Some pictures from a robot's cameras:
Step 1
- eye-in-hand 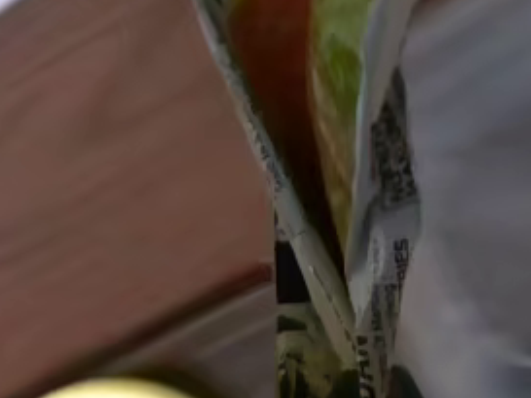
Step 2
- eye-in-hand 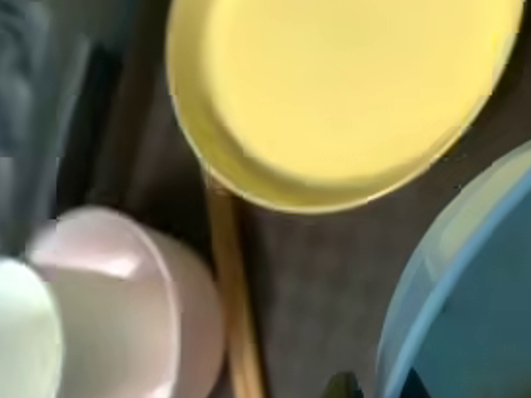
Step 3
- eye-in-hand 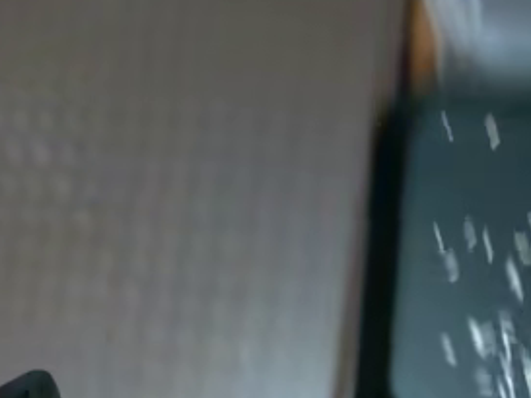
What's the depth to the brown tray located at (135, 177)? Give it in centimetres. 36 cm
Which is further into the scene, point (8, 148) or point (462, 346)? Point (8, 148)
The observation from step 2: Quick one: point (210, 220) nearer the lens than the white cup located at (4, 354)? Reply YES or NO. NO
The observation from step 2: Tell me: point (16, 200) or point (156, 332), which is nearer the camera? Point (156, 332)
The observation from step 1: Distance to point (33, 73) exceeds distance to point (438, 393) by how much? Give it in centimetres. 12 cm
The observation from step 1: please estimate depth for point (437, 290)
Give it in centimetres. 27 cm
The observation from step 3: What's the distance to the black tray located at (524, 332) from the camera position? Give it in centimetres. 28 cm
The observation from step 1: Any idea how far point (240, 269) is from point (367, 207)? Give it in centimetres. 22 cm
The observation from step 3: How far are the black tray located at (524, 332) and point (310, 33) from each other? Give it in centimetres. 18 cm
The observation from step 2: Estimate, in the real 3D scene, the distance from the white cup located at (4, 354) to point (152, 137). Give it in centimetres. 14 cm
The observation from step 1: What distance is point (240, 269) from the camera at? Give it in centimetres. 31 cm
